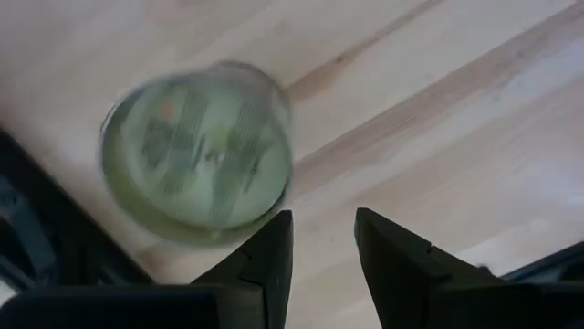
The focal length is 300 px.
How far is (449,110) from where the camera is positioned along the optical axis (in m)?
0.206

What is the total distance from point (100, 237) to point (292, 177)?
15.7 centimetres

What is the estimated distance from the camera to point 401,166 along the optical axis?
0.221m

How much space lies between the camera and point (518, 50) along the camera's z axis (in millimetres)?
193

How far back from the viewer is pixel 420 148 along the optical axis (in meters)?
0.216

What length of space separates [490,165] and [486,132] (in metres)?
0.028

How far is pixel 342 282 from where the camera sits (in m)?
0.260

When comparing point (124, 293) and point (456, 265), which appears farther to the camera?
point (456, 265)

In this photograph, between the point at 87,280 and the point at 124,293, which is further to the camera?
the point at 87,280

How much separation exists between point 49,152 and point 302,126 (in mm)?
181

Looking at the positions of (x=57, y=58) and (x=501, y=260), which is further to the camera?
(x=501, y=260)

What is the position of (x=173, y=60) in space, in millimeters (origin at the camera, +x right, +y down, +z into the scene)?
(-78, -68, 189)

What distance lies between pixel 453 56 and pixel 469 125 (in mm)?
51

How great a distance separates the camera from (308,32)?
18.5 cm

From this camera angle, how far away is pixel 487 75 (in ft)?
0.651

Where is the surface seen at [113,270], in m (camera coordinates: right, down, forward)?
(-0.143, 0.081, 0.231)

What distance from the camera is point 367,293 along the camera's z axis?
10.47 inches
